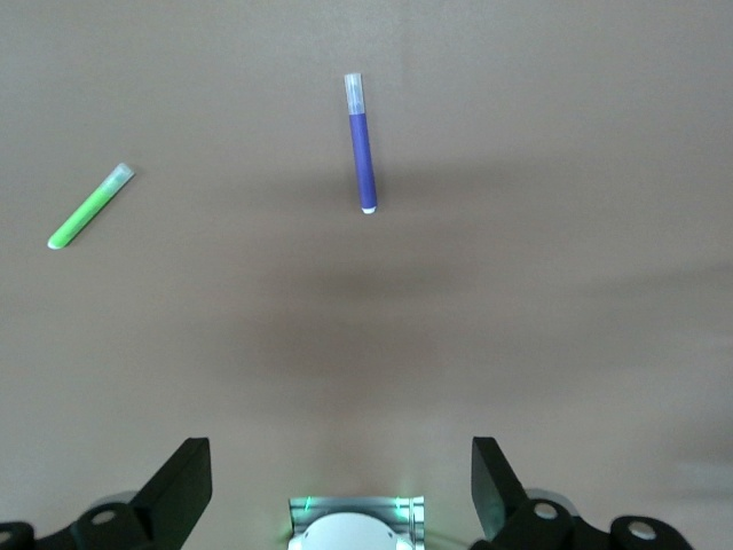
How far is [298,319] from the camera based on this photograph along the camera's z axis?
518 millimetres

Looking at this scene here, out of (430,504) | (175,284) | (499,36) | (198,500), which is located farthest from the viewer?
(430,504)

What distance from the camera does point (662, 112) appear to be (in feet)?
1.346

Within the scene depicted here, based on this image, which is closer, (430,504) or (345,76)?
(345,76)

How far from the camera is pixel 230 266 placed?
1.619 feet

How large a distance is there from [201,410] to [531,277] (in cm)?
44.7

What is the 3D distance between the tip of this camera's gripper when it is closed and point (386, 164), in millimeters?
329

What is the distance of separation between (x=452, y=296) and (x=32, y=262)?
479mm

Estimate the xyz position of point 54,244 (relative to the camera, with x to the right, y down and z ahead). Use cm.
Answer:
(-34.5, -3.9, 48.1)

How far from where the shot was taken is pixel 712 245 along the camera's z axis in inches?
18.17

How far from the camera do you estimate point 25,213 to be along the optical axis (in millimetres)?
477

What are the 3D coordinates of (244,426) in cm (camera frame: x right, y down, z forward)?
(-16.8, 19.6, 59.1)

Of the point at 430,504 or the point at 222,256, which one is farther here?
the point at 430,504

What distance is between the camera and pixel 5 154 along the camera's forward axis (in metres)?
0.451

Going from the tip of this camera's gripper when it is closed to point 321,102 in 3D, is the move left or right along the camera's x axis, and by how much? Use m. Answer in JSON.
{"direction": "left", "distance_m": 0.036}

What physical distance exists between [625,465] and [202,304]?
589mm

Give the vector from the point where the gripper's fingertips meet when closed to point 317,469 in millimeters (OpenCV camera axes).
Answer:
(-63, 202, 454)

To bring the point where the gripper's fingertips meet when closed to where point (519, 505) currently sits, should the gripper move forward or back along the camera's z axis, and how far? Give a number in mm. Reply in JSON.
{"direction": "back", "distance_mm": 53}

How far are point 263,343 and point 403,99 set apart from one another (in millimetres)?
316

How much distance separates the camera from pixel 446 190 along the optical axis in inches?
17.69

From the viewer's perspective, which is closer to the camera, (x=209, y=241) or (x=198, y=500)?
(x=198, y=500)

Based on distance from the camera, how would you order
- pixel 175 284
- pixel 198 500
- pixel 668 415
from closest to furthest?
pixel 198 500 < pixel 175 284 < pixel 668 415

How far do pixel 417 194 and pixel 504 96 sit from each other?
4.74 inches

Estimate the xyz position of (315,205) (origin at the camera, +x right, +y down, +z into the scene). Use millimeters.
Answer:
(-57, -77, 461)

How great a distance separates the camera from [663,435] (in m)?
0.569

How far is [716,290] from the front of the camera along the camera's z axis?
482mm

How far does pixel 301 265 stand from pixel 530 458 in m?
0.403
